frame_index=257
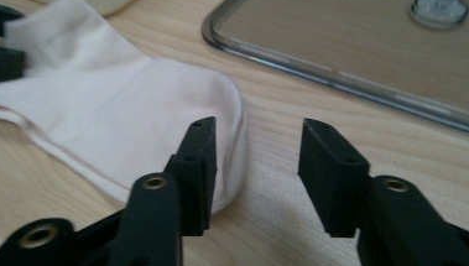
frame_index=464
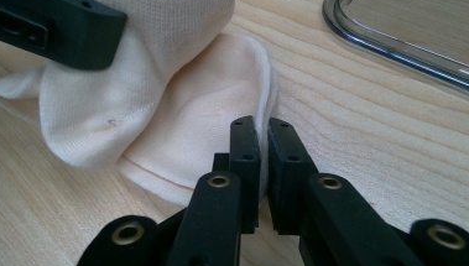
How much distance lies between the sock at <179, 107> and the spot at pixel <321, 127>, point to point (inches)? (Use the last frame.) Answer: around 2.5 in
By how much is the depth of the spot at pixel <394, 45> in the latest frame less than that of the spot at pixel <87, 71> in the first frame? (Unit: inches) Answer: 1.6 in
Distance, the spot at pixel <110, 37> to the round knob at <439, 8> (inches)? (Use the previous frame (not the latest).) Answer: around 9.0 in
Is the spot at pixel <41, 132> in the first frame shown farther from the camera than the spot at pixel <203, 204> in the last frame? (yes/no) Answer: yes
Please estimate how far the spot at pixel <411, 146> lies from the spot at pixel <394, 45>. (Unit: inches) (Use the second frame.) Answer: around 2.2 in
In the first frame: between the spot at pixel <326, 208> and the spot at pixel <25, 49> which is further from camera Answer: the spot at pixel <25, 49>
